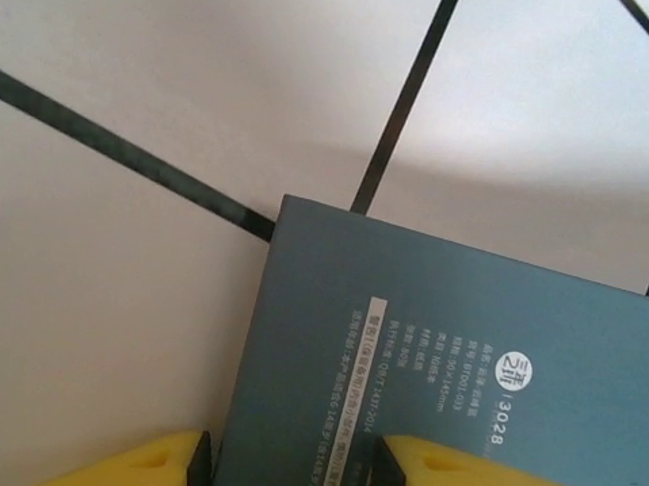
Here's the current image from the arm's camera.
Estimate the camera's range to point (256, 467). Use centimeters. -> Roughly 9 centimeters.
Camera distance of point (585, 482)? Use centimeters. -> Roughly 10 centimeters.
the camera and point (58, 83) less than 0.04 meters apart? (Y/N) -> N.
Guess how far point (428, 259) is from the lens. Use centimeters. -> Roughly 9 centimeters.
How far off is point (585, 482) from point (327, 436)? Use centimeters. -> Roughly 5 centimeters.
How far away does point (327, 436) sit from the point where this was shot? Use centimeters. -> Roughly 9 centimeters.
